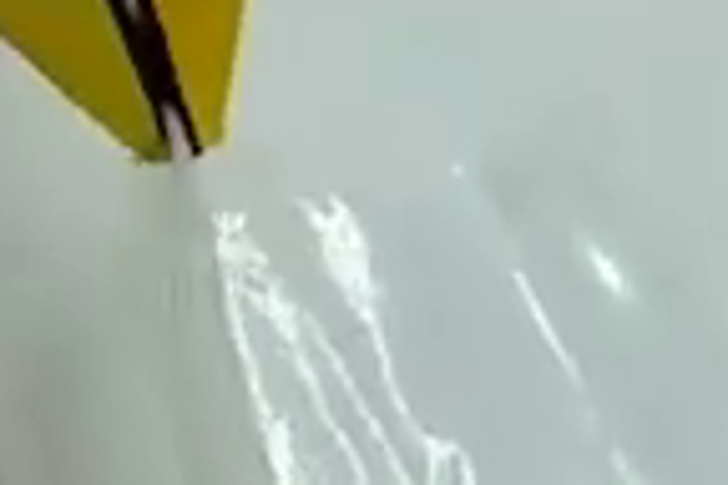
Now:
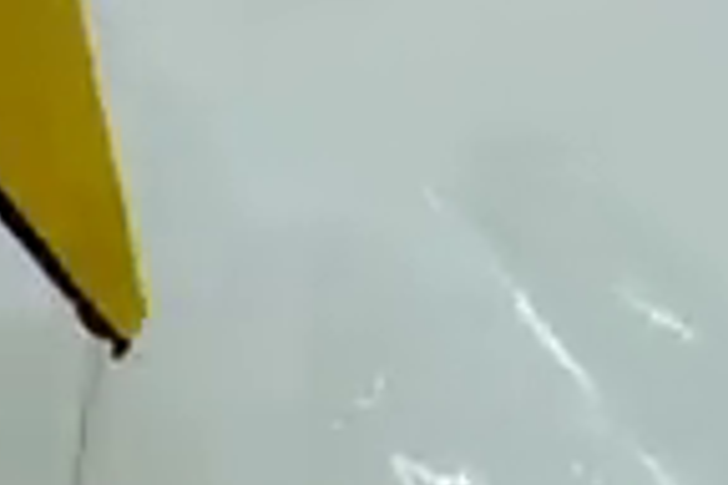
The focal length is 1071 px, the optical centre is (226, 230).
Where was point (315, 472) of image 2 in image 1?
[333, 388]
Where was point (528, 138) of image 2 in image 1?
[593, 131]
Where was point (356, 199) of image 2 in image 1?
[424, 148]
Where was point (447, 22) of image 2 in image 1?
[544, 2]
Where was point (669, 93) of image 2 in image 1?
out of view
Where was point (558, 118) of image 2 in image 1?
[625, 119]
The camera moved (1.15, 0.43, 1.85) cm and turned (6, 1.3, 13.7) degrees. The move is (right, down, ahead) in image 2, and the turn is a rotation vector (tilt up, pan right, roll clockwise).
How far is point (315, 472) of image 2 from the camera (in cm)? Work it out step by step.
In image 1: (333, 388)
Lens distortion: small
Corrected for the turn = (333, 388) rotated by (-6, -1.3, -13.7) degrees = (359, 475)
Parallax in x = 359 − 315 = 44 px
Pixels from centre = 359 − 226 = 133 px
Depth = (focal length × move right − pixels from centre × move ahead) ÷ parallax = (1071 × 1.15 − 133 × 1.85) ÷ 44 = (1231.65 − 246.05) ÷ 44 = 985.6 ÷ 44 = 22.4 cm
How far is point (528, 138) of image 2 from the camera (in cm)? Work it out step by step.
In image 1: (593, 131)
Lens distortion: too large to triangulate
Estimated depth ≈ 31.5 cm
